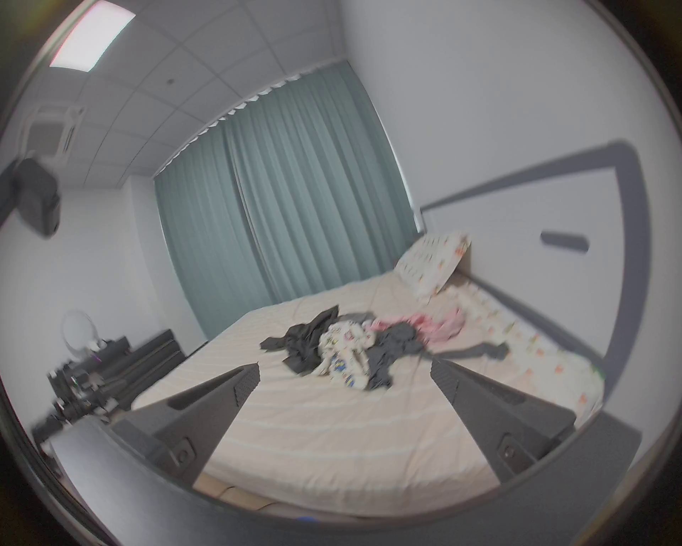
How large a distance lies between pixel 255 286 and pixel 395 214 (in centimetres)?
175.7

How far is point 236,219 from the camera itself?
6.300ft

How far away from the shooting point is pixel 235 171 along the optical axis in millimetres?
1798

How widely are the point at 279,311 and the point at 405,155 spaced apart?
168.8 cm

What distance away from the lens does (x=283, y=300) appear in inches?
80.62

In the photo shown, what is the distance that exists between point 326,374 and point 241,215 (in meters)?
1.991

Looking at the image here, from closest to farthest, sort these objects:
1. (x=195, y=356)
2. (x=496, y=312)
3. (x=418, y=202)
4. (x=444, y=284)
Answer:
(x=496, y=312) → (x=444, y=284) → (x=195, y=356) → (x=418, y=202)

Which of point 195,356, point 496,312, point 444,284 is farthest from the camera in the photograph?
point 195,356

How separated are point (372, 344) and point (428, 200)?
43.49 inches

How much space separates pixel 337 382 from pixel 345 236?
1476 millimetres

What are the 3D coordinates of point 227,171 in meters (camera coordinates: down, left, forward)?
(-1.217, 1.354, 1.806)

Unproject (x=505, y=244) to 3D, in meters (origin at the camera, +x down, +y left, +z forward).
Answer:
(-0.101, -0.568, 0.497)

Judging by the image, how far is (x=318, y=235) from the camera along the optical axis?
6.061ft

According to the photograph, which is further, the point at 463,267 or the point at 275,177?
the point at 275,177

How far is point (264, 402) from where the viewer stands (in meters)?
0.511

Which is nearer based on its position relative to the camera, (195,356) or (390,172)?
(195,356)

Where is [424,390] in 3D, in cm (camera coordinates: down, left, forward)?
(29.0, -20.8, 38.6)

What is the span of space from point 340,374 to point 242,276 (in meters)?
1.977

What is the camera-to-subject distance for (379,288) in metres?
1.245

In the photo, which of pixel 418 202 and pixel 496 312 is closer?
pixel 496 312

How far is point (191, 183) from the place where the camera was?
1.895 metres

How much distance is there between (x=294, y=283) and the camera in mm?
1999

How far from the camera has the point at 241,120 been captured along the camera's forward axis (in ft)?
5.428
